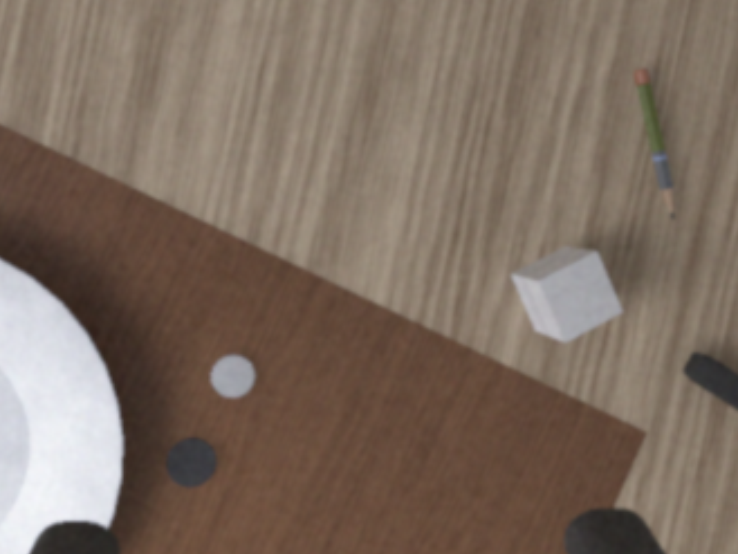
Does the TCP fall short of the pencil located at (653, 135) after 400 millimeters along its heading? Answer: No.
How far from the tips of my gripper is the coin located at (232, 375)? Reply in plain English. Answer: 270 millimeters in a straight line.
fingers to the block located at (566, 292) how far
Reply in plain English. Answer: Looks like 285 millimeters.
